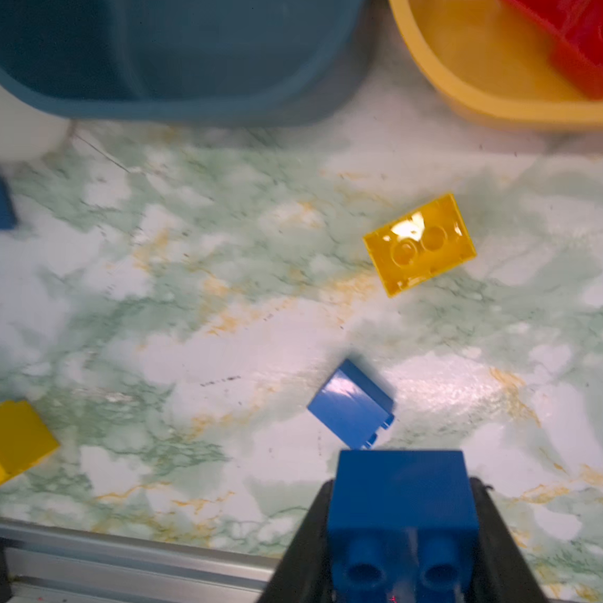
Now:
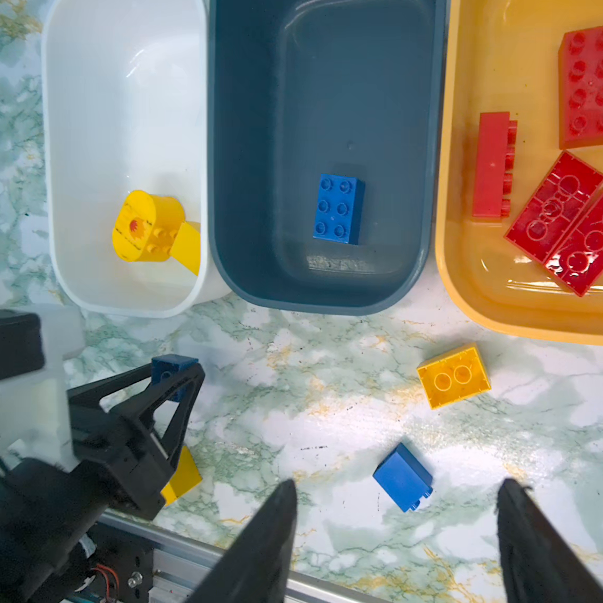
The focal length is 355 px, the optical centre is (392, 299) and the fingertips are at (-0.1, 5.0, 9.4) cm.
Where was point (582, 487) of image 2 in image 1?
[596, 389]
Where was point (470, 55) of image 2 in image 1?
out of view
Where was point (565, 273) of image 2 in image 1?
[594, 47]
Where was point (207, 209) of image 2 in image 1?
out of view
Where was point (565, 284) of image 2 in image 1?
[594, 64]
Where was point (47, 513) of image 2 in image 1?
out of view
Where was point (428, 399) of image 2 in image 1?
[384, 285]
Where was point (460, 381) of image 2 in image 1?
[430, 250]
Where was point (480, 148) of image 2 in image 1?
out of view
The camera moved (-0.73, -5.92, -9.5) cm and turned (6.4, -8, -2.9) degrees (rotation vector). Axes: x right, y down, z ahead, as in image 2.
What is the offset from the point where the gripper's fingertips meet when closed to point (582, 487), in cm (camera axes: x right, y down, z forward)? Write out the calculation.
In image 1: (596, 389)
Lens distortion: small
Corrected for the turn = (596, 389) rotated by (-6.4, 8, 2.9) degrees = (672, 457)
Disparity in x = 672 - 582 = 90 px
Pixels from centre = 672 - 392 = 280 px
Depth = (focal length × move right - pixels from centre × move ahead) / disparity = (355 × (-0.73) - 280 × (-9.5)) / 90 = (-259.15 - (-2660)) / 90 = 2400.85 / 90 = 26.7 cm
Right of the camera ≈ 14.2 cm
Down from the camera ≈ 13.3 cm
Offset = (right, down, depth) - fingertips = (14.2, 13.3, 26.7) - (-0.1, 5.0, 9.4) = (14.3, 8.3, 17.3) cm
Between the fingers? no
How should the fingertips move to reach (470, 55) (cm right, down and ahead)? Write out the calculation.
In image 1: out of view, so can't triangulate
Depth ≈ 23.8 cm
Right of the camera ≈ 5.2 cm
Down from the camera ≈ -15.4 cm
Offset = (right, down, depth) - fingertips = (5.2, -15.4, 23.8) - (-0.1, 5.0, 9.4) = (5.3, -20.4, 14.4) cm
Between the fingers? no
